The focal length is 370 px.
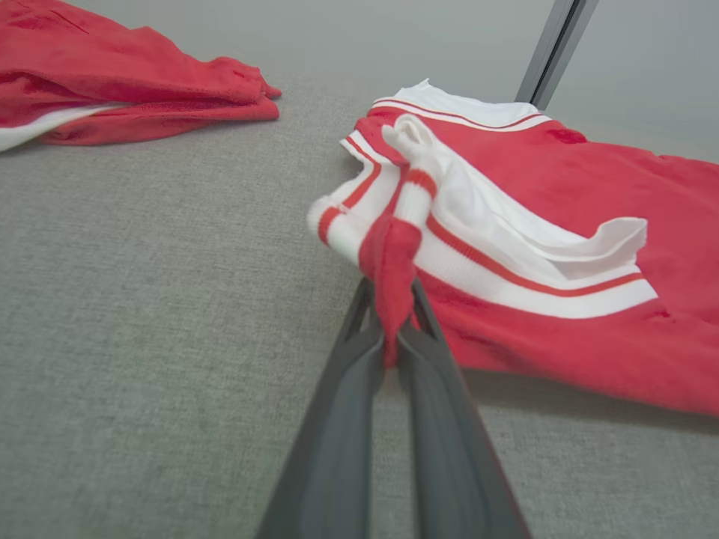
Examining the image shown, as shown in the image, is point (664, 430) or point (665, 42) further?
point (665, 42)

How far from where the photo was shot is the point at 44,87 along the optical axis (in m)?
0.217

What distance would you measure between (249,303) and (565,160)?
239 millimetres

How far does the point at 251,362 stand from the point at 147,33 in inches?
9.98

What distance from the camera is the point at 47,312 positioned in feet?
0.517

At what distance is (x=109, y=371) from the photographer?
14.4 cm

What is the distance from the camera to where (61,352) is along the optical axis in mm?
148

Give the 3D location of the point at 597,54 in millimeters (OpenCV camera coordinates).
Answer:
(402, -367, 560)

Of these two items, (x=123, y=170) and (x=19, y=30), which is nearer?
(x=123, y=170)

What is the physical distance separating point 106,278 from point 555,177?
261mm

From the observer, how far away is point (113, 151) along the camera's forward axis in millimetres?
229

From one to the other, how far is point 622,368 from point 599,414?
0.96 inches

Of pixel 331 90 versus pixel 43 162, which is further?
pixel 331 90

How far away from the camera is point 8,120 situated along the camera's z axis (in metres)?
0.217

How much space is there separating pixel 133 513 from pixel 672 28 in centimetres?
84.0

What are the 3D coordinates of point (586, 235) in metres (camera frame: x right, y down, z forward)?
(0.133, -0.020, 0.200)

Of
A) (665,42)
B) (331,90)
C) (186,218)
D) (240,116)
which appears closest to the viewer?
(186,218)

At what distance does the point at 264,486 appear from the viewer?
0.126m

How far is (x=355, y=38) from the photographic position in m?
0.607

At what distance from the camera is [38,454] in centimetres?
12.7

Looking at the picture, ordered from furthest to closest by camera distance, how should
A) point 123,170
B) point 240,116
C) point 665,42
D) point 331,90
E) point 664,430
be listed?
point 665,42
point 331,90
point 240,116
point 123,170
point 664,430

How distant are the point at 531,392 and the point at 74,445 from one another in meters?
0.168

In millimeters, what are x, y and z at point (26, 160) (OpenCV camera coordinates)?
(-189, -62, 219)
